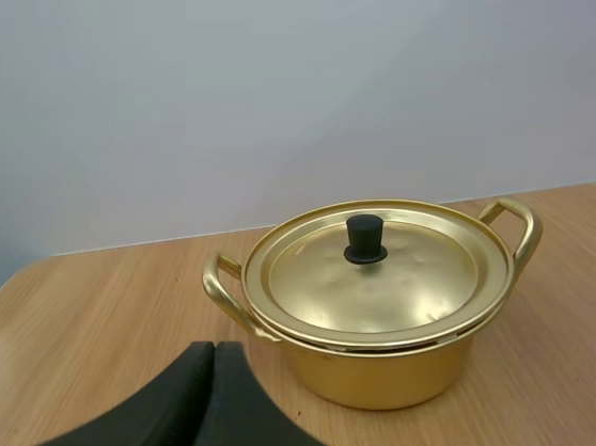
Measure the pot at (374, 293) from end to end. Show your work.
Physical size ~ 16.3 cm
Opposite edges: (221, 307), (503, 303)
Size in pixels = sqrt((503 - 221)**2 + (307 - 303)**2) = 282 px
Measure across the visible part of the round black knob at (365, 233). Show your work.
Physical size ~ 3.2 cm
Opposite edges: (365, 214), (365, 264)
Size in pixels = 264 - 214 = 50 px
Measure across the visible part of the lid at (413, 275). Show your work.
Physical size ~ 16.5 cm
Opposite edges: (244, 275), (512, 275)
Size in pixels = 512 - 244 = 268 px
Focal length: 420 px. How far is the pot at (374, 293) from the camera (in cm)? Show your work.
Depth = focal length * physical size / size in pixels = 420 * 16.3 / 282 = 24.3 cm
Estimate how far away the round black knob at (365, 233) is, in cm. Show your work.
Depth = focal length * physical size / size in pixels = 420 * 3.2 / 50 = 26.9 cm
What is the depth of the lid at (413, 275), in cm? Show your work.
Depth = focal length * physical size / size in pixels = 420 * 16.5 / 268 = 25.9 cm
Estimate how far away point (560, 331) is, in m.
0.288
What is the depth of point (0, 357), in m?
0.374
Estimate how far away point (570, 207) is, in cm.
42.3
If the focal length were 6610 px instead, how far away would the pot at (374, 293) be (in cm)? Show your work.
Depth = focal length * physical size / size in pixels = 6610 * 16.3 / 282 = 382.1 cm
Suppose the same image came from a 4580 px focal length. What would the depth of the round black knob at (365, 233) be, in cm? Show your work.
Depth = focal length * physical size / size in pixels = 4580 * 3.2 / 50 = 293.1 cm
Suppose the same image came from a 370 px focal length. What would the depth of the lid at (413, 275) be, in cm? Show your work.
Depth = focal length * physical size / size in pixels = 370 * 16.5 / 268 = 22.8 cm
